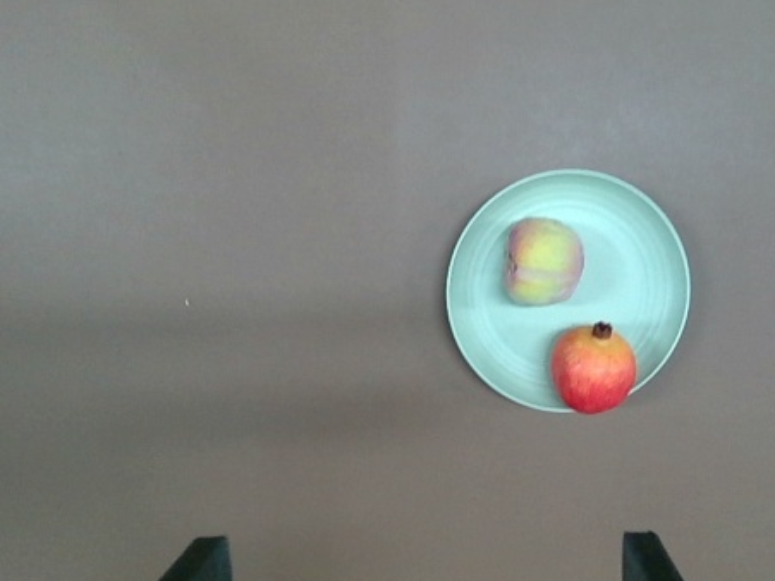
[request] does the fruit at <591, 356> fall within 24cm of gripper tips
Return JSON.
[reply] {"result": false}
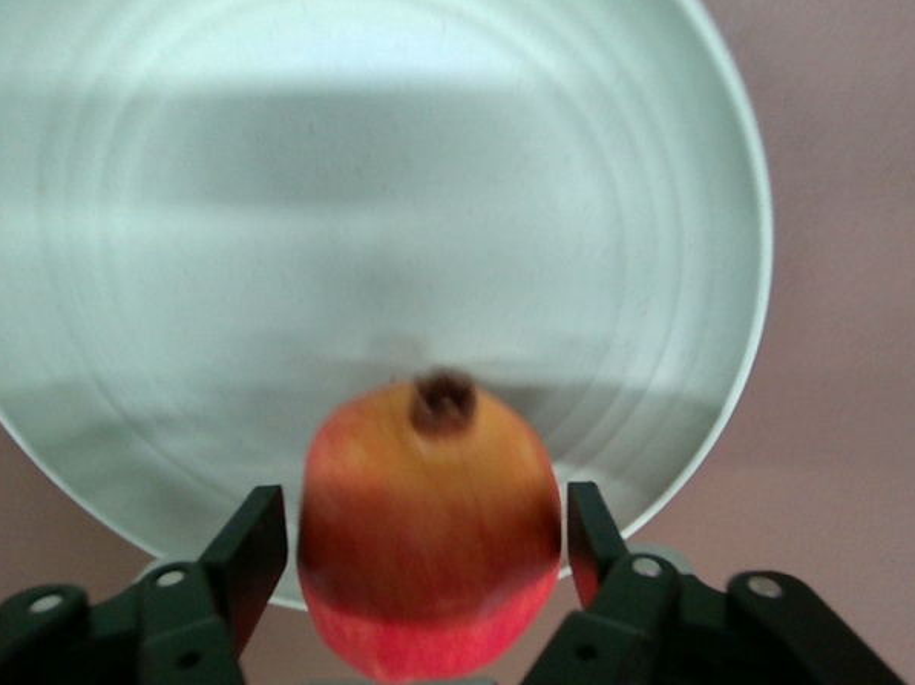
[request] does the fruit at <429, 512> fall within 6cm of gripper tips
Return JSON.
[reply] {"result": true}
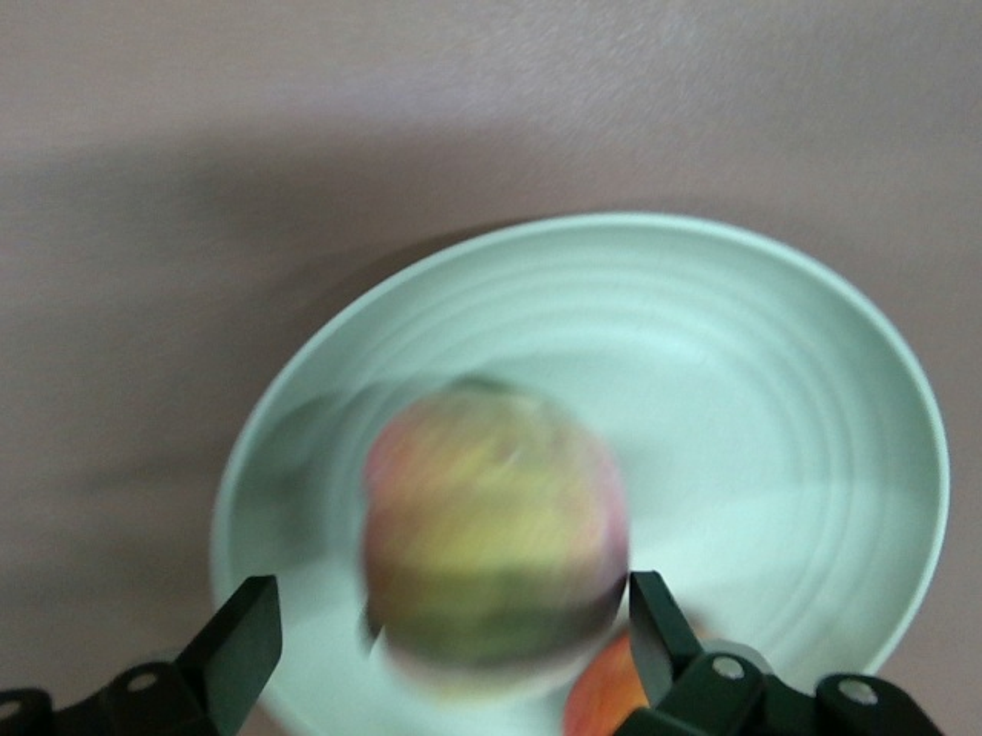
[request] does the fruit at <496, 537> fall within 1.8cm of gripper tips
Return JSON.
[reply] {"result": false}
